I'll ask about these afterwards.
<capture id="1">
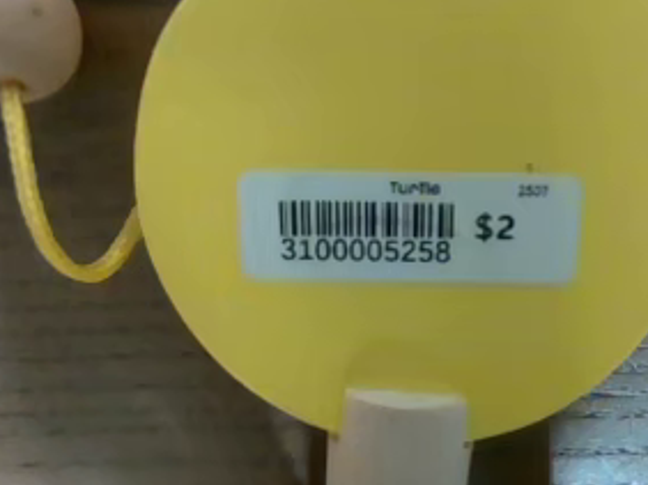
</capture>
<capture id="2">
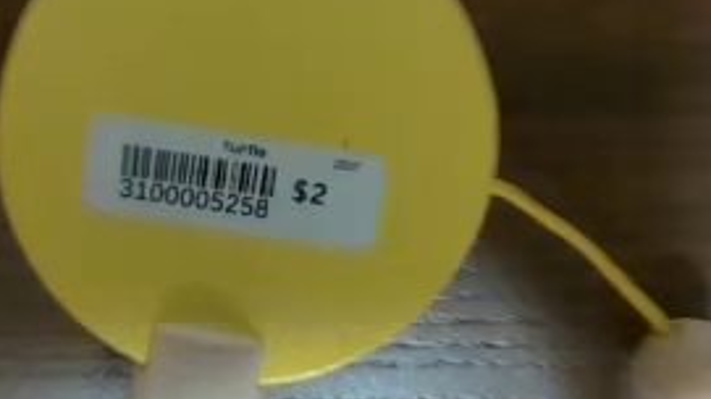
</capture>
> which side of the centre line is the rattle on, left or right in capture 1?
Right.
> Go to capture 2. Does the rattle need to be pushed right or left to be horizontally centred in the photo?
Right.
